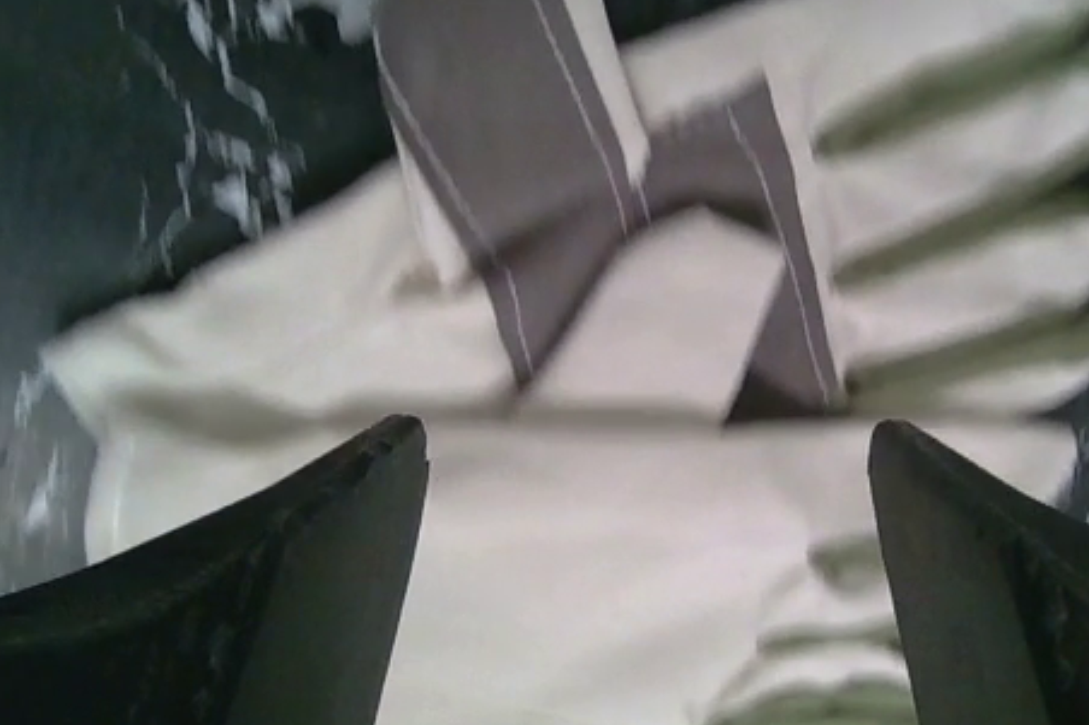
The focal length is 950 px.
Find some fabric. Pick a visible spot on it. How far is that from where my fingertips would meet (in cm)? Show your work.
Where the fingertips would meet: pixel (646, 440), depth ≈ 14.9 cm
Fabric: pixel (651, 615), depth ≈ 24.7 cm
Forward = object depth - fingertip depth = 24.7 - 14.9 = 9.8 cm
Right of the fingertips ≈ 0.1 cm
Down from the fingertips ≈ 5.8 cm
Straight-line distance = sqrt(forward^2 + right^2 + down^2) = sqrt(9.8^2 + 0.1^2 + 5.8^2) = 11.4 cm
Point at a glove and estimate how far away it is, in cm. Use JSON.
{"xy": [591, 143], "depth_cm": 19.5}
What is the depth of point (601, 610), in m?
0.242
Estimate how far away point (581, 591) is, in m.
0.236
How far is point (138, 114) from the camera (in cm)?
18.1
